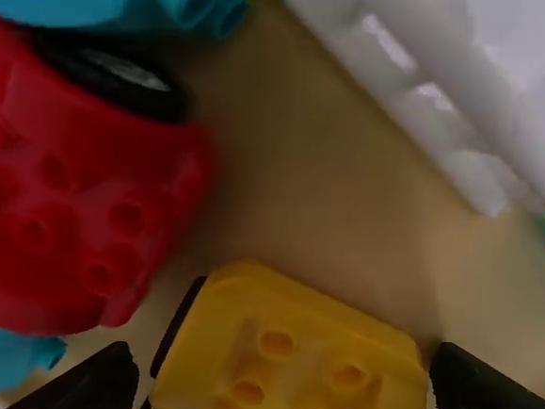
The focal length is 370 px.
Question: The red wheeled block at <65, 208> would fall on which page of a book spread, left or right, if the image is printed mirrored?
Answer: Right.

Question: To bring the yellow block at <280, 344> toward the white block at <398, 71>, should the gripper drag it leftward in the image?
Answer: No.

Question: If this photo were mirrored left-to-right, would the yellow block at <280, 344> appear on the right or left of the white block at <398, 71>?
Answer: Right.

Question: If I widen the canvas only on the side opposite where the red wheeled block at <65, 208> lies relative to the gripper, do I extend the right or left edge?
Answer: Right.

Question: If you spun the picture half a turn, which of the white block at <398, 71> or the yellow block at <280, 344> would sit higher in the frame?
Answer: The yellow block.

